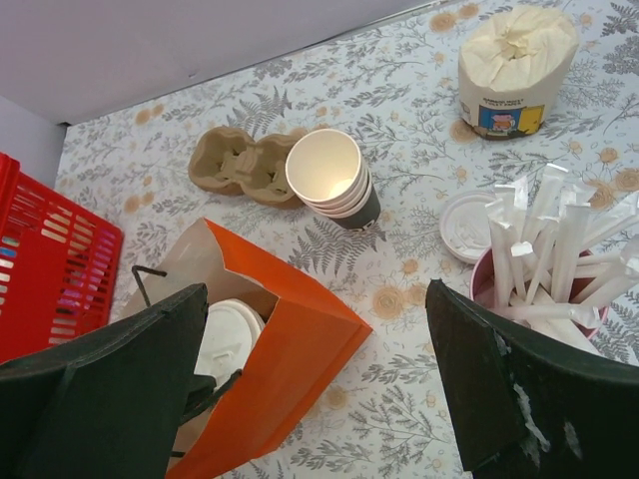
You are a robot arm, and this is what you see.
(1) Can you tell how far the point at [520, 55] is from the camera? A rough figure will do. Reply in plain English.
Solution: Seen from the camera, the point at [520, 55] lies at a depth of 43 cm.
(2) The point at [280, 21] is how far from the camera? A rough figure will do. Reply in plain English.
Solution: The distance between the lens and the point at [280, 21] is 68 cm.
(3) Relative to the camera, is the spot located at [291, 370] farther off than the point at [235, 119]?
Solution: No.
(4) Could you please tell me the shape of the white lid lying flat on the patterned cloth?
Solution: Round
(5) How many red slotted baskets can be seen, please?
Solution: There is one red slotted basket.
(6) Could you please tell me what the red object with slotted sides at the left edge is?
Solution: It is a red plastic basket.
